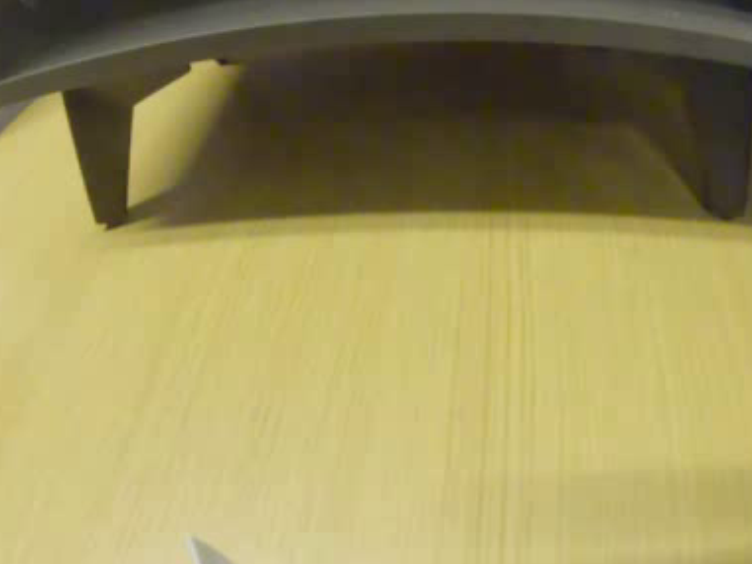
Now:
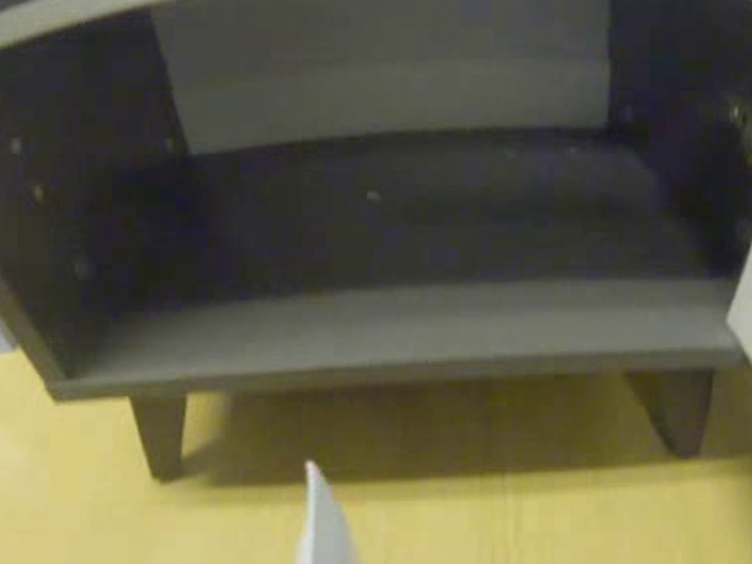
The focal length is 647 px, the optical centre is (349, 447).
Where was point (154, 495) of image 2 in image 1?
[95, 241]
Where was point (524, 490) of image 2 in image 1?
[529, 231]
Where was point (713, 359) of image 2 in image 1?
[749, 56]
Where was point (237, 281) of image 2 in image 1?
out of view
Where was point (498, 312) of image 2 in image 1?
out of view
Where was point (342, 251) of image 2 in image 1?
out of view
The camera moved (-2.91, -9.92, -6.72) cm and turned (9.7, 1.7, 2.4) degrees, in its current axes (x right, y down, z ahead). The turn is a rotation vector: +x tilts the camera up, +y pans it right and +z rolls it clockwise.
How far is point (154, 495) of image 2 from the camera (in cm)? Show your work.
Match in image 1: (95, 241)
Lens distortion: too large to triangulate
Depth ≈ 40.3 cm
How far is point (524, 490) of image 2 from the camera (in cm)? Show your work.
Match in image 1: (529, 231)
Lens distortion: too large to triangulate
Depth ≈ 36.7 cm
